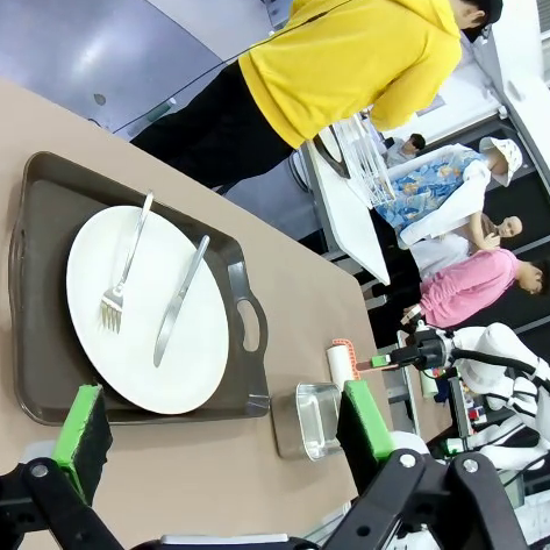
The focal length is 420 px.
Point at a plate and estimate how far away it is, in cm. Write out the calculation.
Pixel: (176, 387)
Edge pixels: (99, 213), (195, 407)
Size in the image = √((195 - 99)² + (407 - 213)²) = 216 px
Real size ≈ 25.1 cm
Distance = focal length · real size / size in the image = 420 · 25.1 / 216 = 48.8 cm
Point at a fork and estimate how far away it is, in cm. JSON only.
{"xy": [111, 305], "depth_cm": 44.9}
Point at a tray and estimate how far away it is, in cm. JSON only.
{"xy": [62, 194], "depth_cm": 45.7}
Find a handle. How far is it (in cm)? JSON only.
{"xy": [150, 195], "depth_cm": 52.0}
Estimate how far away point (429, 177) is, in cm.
203.4
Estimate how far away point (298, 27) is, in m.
0.953
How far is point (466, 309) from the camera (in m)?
2.029
